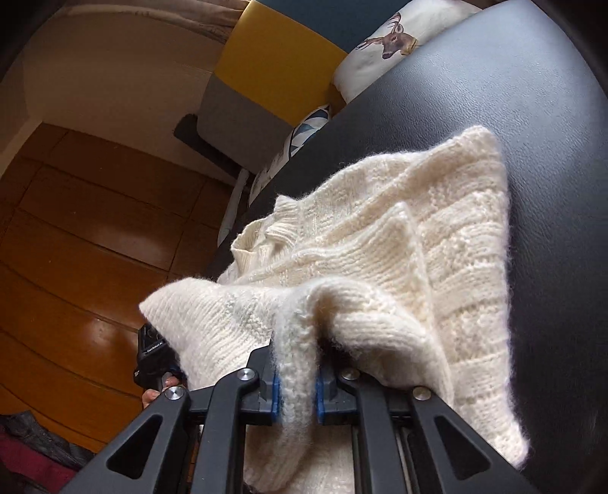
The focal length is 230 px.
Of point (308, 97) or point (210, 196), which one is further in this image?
point (210, 196)

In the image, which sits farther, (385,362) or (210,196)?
(210,196)

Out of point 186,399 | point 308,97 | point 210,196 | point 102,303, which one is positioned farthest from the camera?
point 210,196

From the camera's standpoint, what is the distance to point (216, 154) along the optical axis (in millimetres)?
1130

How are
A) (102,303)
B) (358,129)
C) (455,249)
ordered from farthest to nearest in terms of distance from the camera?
1. (102,303)
2. (358,129)
3. (455,249)

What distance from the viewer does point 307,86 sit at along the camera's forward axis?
2.125 ft

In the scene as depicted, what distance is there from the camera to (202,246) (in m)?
1.457

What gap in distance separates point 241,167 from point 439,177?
1.234 m

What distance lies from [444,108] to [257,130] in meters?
0.941

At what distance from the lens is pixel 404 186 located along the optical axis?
127 mm

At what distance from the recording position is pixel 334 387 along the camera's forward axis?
3.32 inches

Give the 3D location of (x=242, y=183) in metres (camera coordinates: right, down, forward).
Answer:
(-0.283, -0.412, 1.093)

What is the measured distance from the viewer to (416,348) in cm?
7.5

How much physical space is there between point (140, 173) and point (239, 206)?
95.5 centimetres

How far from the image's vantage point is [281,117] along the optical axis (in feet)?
2.612

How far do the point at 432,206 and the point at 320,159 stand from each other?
0.191m

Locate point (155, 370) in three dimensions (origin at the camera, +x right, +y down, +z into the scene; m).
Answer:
(-0.268, 0.195, 0.346)

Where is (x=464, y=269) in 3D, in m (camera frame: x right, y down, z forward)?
(0.080, 0.002, 0.093)

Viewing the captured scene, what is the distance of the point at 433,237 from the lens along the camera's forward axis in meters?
0.112

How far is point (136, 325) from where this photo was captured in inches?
42.41

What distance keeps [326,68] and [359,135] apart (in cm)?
63.7

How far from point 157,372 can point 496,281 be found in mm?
484

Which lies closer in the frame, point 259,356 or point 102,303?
point 259,356
